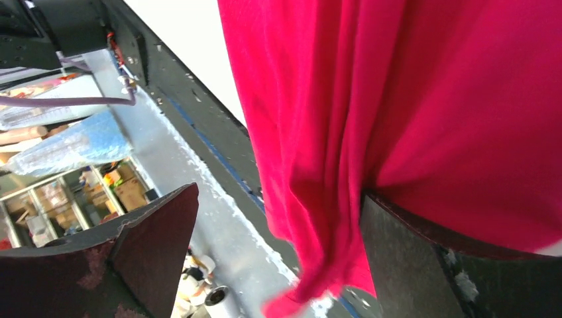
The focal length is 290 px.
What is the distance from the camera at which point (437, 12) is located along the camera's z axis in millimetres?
87

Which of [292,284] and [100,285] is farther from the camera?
[292,284]

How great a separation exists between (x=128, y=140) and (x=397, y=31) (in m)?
0.69

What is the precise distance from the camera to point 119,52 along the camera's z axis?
351mm

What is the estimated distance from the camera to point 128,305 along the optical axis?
3.26 inches

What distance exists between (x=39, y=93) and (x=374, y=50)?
31.46 inches

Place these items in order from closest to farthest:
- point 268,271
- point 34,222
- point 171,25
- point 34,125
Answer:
point 171,25 < point 268,271 < point 34,125 < point 34,222

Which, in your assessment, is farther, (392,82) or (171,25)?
(171,25)

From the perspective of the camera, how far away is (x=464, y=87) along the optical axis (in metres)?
0.09

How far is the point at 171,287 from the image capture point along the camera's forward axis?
0.12 metres

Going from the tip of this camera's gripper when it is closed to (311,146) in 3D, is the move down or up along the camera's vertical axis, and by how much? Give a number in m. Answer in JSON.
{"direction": "up", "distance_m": 0.023}

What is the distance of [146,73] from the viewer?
0.33 metres

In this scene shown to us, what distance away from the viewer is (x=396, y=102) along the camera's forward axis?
108 mm

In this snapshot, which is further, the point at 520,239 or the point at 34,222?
the point at 34,222

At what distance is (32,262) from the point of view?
0.166 feet

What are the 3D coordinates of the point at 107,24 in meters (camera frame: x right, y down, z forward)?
(-0.203, -0.157, 0.328)

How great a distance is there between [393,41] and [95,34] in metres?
0.36

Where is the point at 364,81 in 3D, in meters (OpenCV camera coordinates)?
(0.030, -0.029, 0.106)

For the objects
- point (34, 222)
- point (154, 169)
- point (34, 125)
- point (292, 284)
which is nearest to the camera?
point (292, 284)

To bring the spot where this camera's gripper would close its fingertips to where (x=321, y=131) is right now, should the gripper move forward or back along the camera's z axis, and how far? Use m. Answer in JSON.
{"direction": "back", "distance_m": 0.022}

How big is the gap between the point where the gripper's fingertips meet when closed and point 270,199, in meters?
0.04

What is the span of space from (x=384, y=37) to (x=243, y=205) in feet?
0.73

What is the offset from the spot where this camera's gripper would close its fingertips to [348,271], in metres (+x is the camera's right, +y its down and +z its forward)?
(0.040, 0.046, 0.011)

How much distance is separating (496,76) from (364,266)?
111mm

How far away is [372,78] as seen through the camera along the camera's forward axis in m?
0.10

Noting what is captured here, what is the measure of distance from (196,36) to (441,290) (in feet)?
0.71

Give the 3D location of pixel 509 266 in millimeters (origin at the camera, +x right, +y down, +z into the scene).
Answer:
(40, 19, 50)
